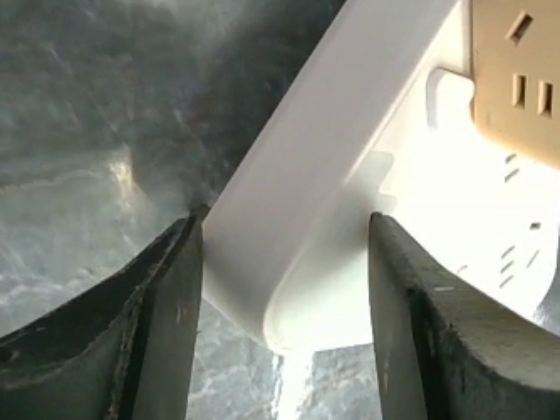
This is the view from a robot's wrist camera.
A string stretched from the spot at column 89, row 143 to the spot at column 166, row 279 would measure 6 cm.
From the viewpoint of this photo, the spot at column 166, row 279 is 11 cm away.
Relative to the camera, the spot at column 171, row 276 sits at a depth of 11 cm.
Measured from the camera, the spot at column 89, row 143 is 16 cm away.
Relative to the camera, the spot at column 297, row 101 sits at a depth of 15 cm.
